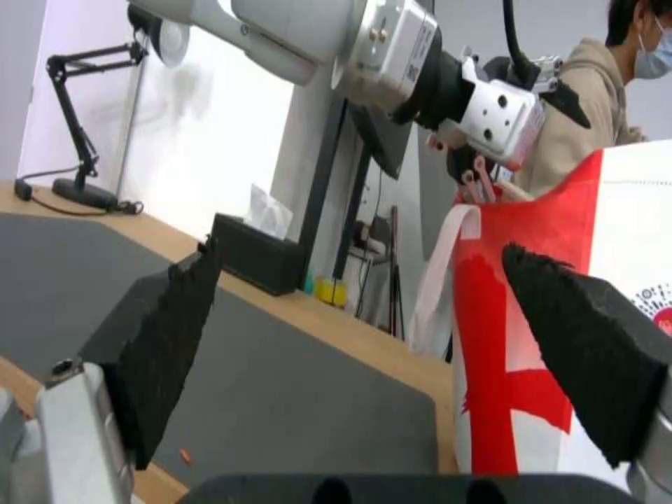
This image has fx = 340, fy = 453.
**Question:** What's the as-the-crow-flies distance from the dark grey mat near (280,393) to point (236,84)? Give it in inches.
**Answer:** About 32.1 inches

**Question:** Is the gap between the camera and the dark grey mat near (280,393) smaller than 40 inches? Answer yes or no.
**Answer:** Yes

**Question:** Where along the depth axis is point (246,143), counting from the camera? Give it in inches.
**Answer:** About 39.8 inches

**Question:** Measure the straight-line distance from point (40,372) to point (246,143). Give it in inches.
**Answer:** About 30.3 inches

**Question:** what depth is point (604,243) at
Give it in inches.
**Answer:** About 8.1 inches

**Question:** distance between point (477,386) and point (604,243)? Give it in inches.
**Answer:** About 4.6 inches

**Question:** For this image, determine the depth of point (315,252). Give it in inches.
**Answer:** About 49.3 inches

